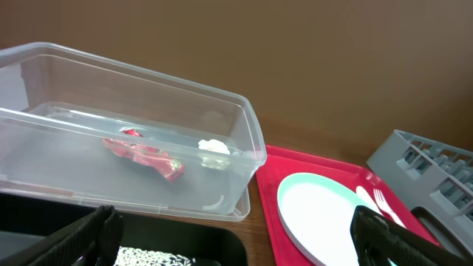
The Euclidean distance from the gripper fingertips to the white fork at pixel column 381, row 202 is 45.0 cm.
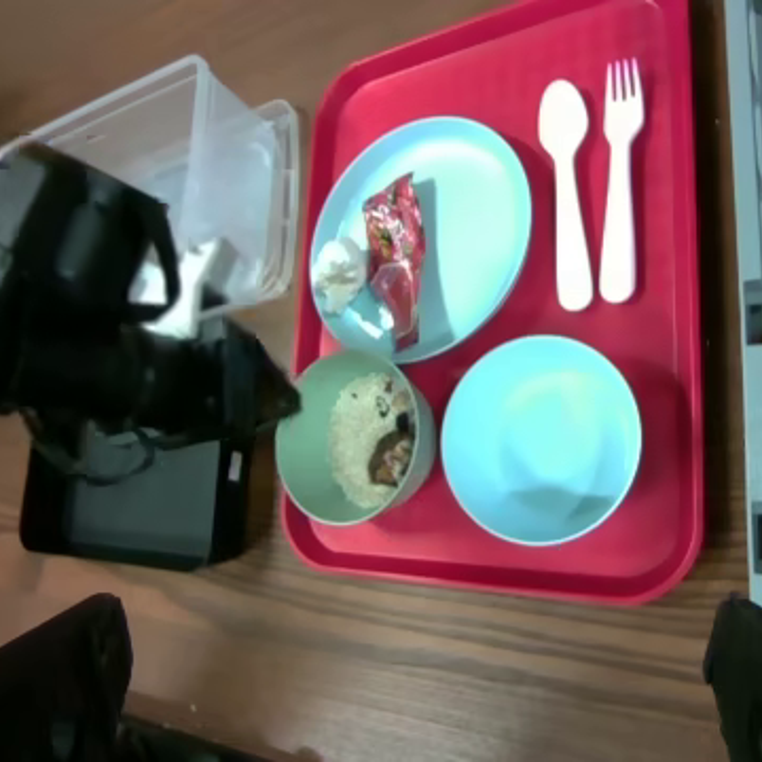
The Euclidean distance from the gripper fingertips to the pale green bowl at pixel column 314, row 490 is 41.5 cm.
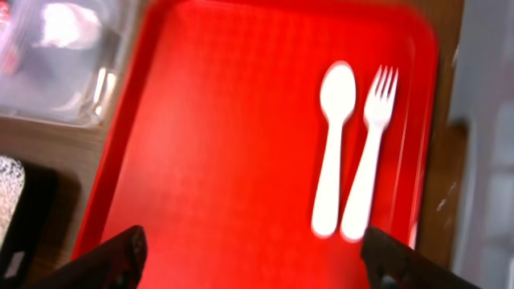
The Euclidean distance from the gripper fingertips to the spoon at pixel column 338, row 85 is 19.8 cm.
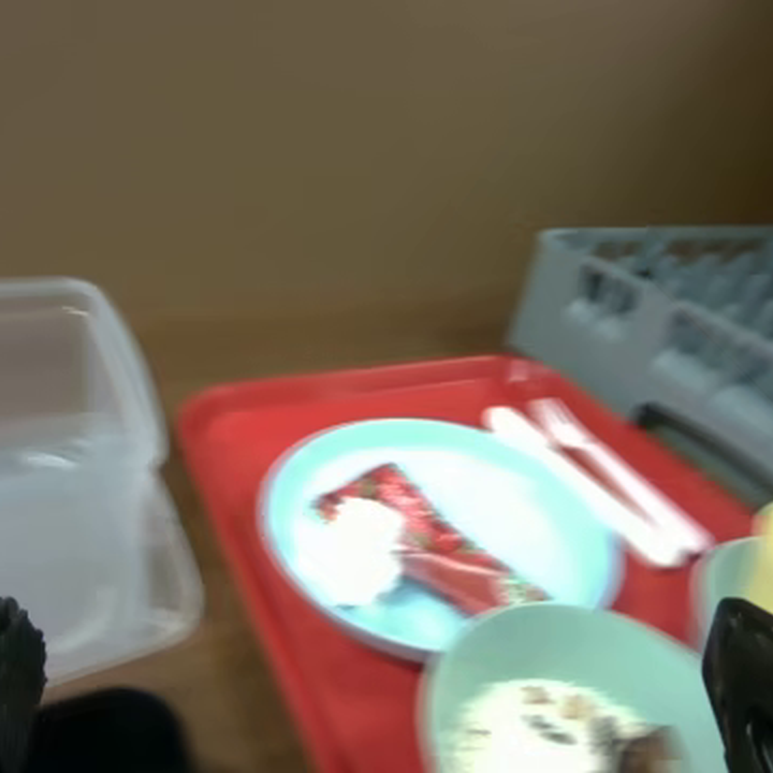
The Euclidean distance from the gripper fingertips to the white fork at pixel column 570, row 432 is 41.4 cm.
